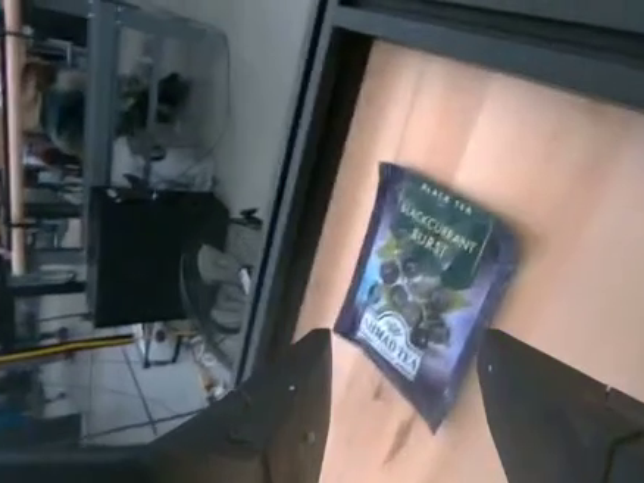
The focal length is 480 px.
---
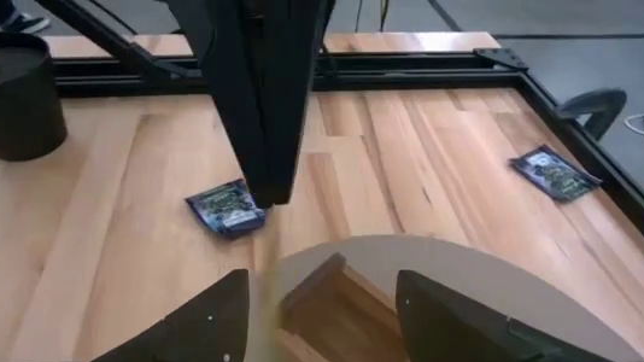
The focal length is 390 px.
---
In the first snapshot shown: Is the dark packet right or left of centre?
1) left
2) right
2
